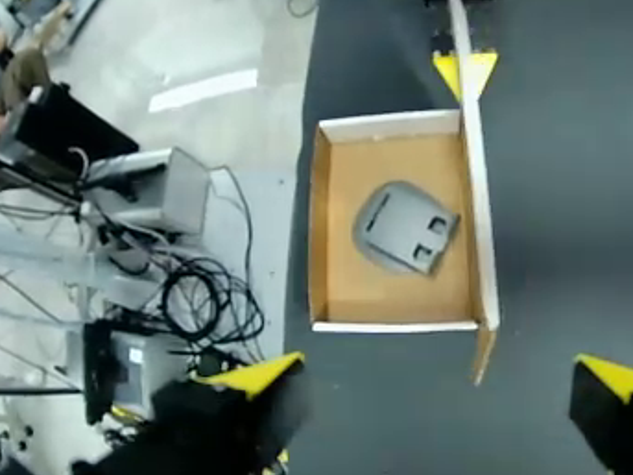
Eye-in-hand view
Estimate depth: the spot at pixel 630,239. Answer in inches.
Roughly 11.3 inches.
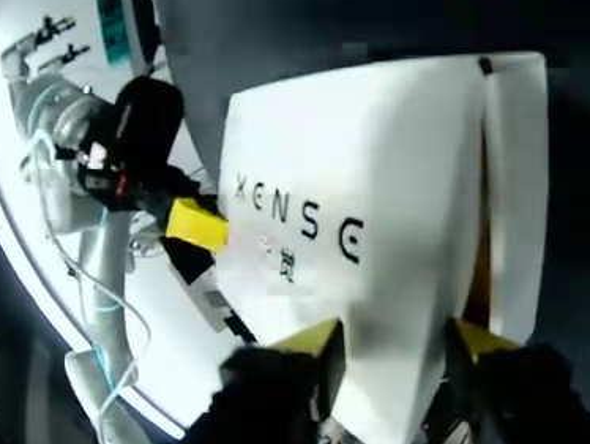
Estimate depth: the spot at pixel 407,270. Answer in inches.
Roughly 4.0 inches.
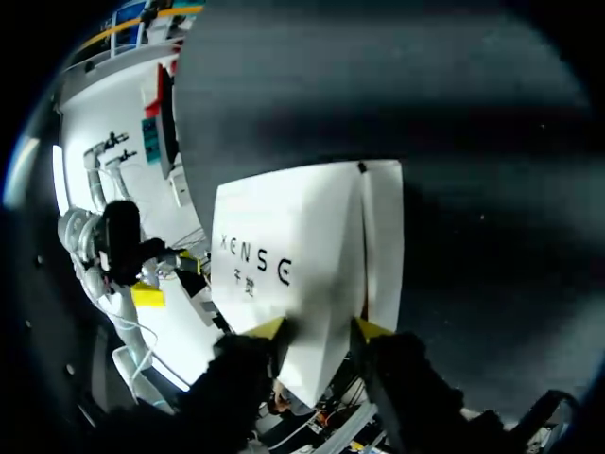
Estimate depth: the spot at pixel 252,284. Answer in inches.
Roughly 6.1 inches.
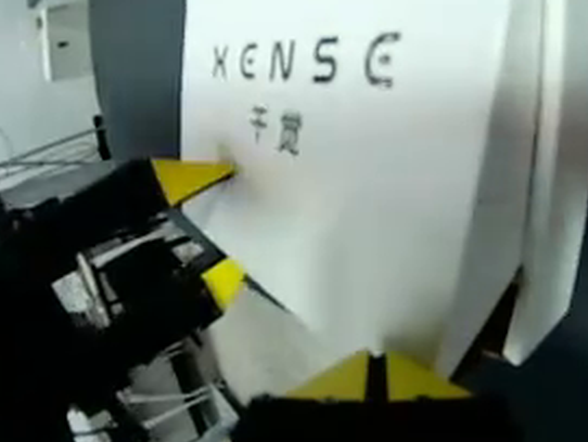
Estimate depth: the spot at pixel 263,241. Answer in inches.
Roughly 7.0 inches.
